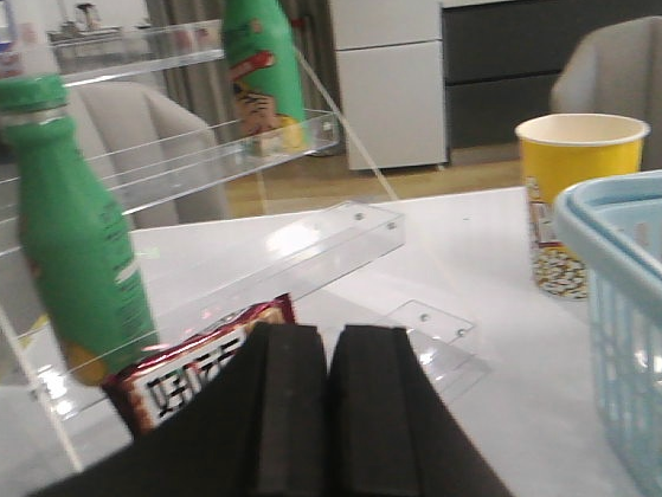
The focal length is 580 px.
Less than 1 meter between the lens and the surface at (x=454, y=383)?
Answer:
yes
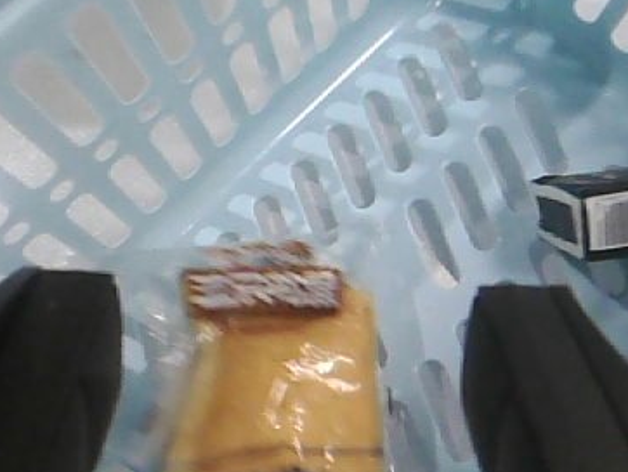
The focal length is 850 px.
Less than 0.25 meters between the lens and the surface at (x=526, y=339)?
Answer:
yes
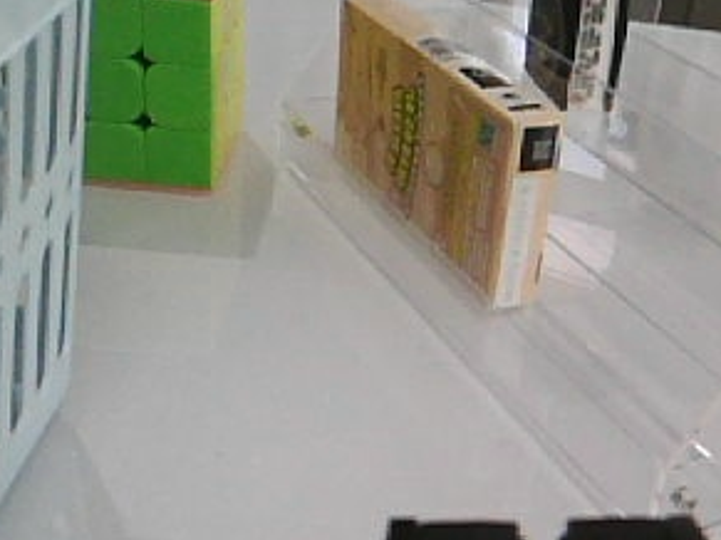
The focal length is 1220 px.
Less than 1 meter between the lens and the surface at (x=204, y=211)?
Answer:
yes
